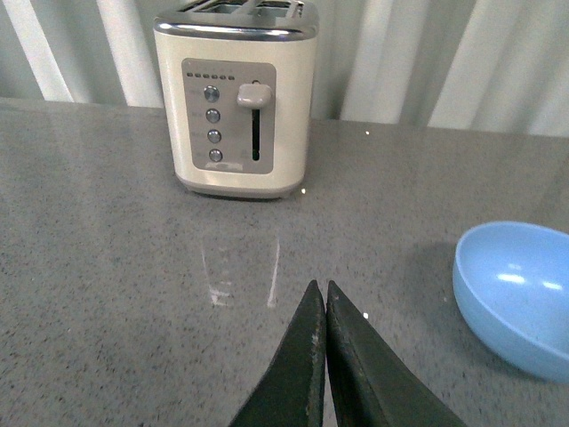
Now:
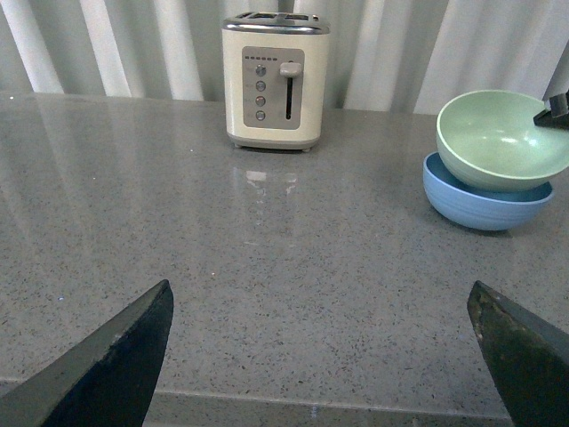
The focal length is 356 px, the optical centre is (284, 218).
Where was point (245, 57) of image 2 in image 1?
[188, 74]
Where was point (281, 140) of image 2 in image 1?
[247, 186]
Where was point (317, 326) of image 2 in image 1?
out of view
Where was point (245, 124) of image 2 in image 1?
[196, 165]
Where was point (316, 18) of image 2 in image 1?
[300, 6]
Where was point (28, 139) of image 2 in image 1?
out of view
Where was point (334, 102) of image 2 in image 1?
[329, 110]
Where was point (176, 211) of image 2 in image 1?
[69, 330]
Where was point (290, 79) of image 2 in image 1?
[255, 109]
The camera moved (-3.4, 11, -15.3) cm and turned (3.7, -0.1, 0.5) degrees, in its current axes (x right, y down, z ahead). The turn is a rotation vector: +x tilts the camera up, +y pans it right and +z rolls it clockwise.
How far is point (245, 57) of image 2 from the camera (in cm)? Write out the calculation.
In image 1: (188, 74)
Lens distortion: small
Corrected for the turn = (188, 74) rotated by (-3.7, 0.1, -0.5) degrees = (190, 101)
Shift in x = 190 - 245 = -55 px
Pixels from centre = 190 - 284 = -94 px
Depth = (focal length * move right - pixels from centre * move ahead) / shift = (356 * (-3.4) - (-94) * (-15.3)) / (-55) = (-1210.4 - 1438.2) / (-55) = -2648.6 / (-55) = 48.2 cm
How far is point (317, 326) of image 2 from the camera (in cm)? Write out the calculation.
In image 1: out of view, so can't triangulate
Depth by eye: about 27.3 cm
